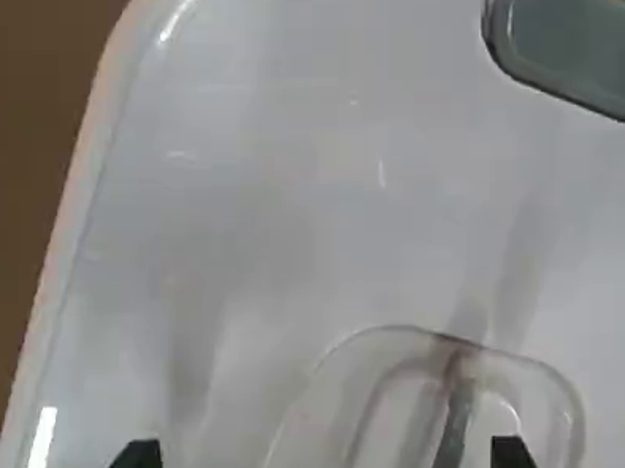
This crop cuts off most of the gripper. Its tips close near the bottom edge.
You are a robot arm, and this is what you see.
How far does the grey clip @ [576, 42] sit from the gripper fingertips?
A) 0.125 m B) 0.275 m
A
